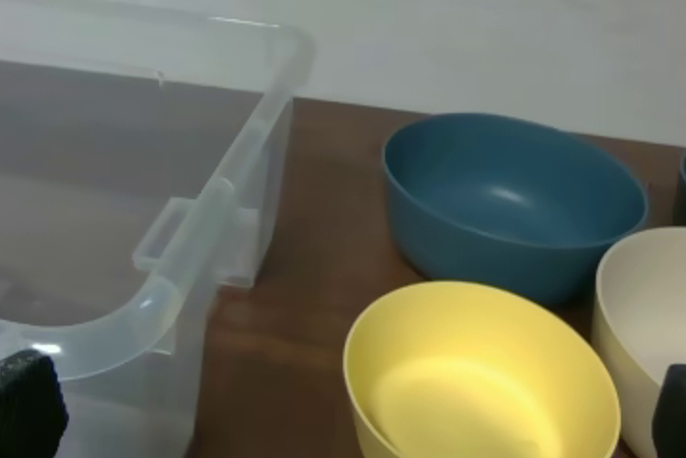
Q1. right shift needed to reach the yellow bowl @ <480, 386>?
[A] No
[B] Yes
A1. [B] Yes

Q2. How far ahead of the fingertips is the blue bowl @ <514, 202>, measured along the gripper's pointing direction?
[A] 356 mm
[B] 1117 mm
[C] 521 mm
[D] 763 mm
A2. [A] 356 mm

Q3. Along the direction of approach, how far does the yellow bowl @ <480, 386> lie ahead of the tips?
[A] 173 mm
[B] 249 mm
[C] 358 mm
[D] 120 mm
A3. [A] 173 mm

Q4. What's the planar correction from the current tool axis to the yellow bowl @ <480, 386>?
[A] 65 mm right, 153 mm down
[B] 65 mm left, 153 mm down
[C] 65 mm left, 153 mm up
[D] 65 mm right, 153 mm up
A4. [A] 65 mm right, 153 mm down

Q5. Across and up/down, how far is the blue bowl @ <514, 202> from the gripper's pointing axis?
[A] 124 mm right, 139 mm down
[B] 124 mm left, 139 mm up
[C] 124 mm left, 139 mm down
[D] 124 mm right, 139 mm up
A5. [A] 124 mm right, 139 mm down

